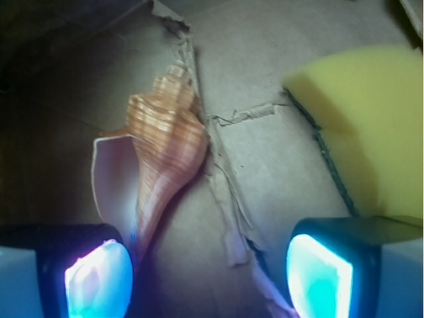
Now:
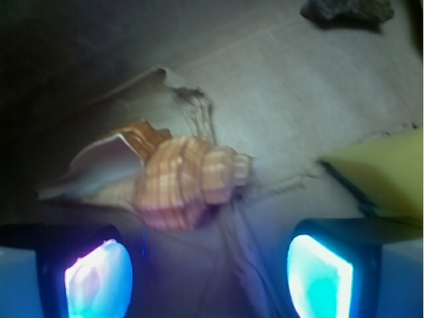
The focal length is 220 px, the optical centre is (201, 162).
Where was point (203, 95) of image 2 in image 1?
[188, 29]
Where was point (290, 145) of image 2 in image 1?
[264, 80]
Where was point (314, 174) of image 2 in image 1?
[282, 103]
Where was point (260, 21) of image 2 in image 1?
out of view
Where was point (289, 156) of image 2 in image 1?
[262, 88]
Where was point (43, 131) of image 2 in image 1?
[51, 62]
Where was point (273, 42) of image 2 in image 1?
[257, 3]
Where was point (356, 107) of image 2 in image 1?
[326, 54]
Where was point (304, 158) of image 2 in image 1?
[276, 91]
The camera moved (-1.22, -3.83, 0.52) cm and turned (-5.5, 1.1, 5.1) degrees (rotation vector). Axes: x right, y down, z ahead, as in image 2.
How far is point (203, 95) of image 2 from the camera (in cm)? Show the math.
Same point in image 1: (188, 29)
Lens distortion: small
With the camera's turn undone = (188, 29) rotated by (5.5, -1.1, -5.1) degrees = (169, 0)
Shift in y = 0 - 95 = -95 px
Pixels from centre = 0 - 162 = -162 px
Depth = (focal length × move down - pixels from centre × move ahead) / shift = (220 × (-3.83) - (-162) × 0.52) / (-95) = (-842.6 - (-84.24)) / (-95) = -758.36 / (-95) = 8.0 cm
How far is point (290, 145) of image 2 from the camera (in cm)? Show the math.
Same point in image 1: (264, 80)
Lens distortion: small
With the camera's turn undone = (264, 80) rotated by (5.5, -1.1, -5.1) degrees = (253, 50)
Shift in y = 50 - 145 = -95 px
Pixels from centre = 50 - 162 = -112 px
Depth = (focal length × move down - pixels from centre × move ahead) / shift = (220 × (-3.83) - (-112) × 0.52) / (-95) = (-842.6 - (-58.24)) / (-95) = -784.36 / (-95) = 8.3 cm
